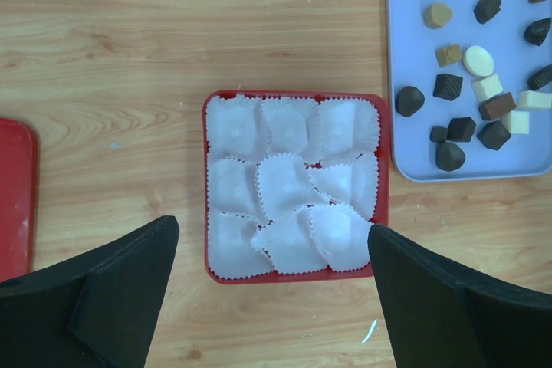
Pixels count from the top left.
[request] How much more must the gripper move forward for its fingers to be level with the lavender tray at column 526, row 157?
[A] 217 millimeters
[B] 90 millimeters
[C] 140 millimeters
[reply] A
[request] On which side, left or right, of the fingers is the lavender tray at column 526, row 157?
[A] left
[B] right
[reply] B
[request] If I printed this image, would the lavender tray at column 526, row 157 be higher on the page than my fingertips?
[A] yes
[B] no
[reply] A
